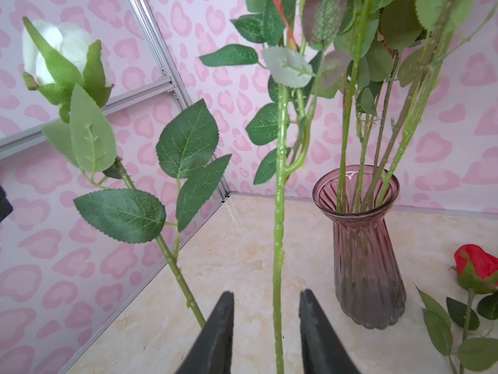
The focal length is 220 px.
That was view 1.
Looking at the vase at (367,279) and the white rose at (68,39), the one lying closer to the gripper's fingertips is the white rose.
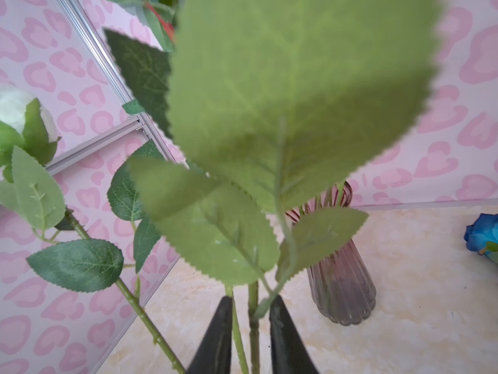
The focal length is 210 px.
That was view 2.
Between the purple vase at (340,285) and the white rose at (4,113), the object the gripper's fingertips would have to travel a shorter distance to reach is the white rose.
